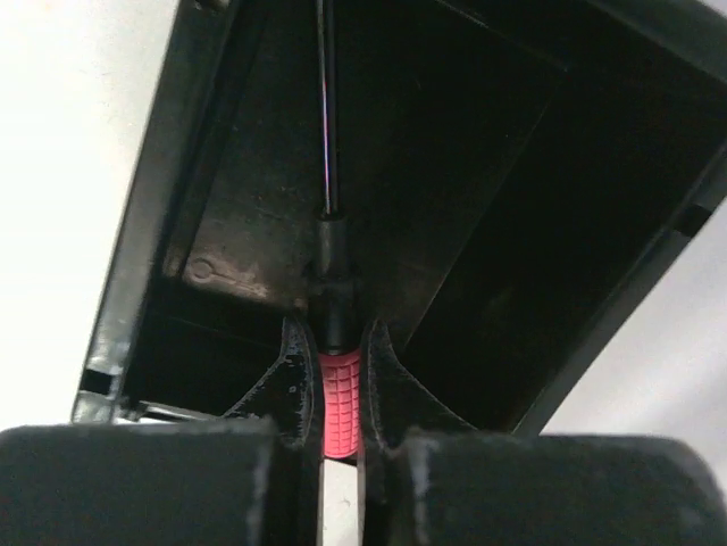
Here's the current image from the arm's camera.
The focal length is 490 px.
How far is point (724, 394) from the bin at pixel (150, 183) (cm)?
Answer:
~29.4 cm
How much distance separates the camera from point (510, 311) (cm)?
Answer:
~15.7 cm
What distance is the screwdriver at pixel (335, 286) from the camera at (cm)?
Answer:
~12.3 cm
Which lies at a shorter distance from the camera: point (384, 108) or the bin at pixel (150, 183)?
Answer:
the bin at pixel (150, 183)
